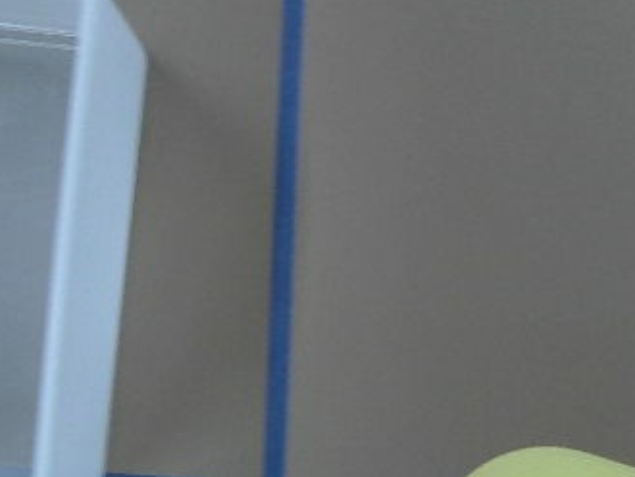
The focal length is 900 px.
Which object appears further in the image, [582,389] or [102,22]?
[582,389]

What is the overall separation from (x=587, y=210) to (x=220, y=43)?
0.189 meters

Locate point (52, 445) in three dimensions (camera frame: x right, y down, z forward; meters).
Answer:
(-0.094, 0.073, 0.327)

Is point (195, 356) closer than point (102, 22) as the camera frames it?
No

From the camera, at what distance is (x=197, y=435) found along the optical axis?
41.8 cm

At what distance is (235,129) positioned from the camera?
1.384ft

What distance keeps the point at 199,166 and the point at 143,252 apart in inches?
1.88

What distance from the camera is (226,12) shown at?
42.4cm

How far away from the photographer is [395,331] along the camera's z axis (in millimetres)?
413

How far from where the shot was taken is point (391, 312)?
41.4 cm

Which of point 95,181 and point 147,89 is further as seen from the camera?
point 147,89

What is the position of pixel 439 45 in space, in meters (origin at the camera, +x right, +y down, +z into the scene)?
(0.058, -0.091, 0.417)

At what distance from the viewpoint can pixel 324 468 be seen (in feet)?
1.357

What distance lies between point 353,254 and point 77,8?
162 millimetres

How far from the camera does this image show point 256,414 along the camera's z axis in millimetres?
417

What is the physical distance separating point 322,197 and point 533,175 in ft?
0.325

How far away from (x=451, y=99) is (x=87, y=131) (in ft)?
0.555

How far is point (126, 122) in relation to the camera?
0.398 meters

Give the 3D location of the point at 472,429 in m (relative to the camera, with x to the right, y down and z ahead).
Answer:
(0.071, 0.088, 0.410)

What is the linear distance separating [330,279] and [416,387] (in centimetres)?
6.3

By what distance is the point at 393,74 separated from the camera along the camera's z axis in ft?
1.370
